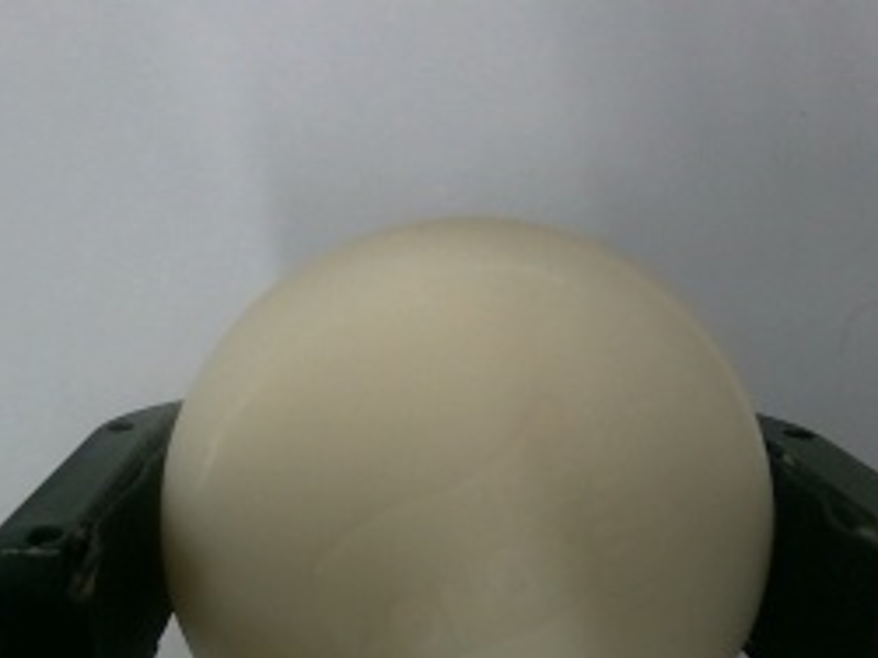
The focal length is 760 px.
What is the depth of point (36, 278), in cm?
14.8
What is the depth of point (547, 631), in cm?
6.8
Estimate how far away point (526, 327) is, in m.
0.067
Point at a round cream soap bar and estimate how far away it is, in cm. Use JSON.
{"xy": [466, 516], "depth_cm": 6.7}
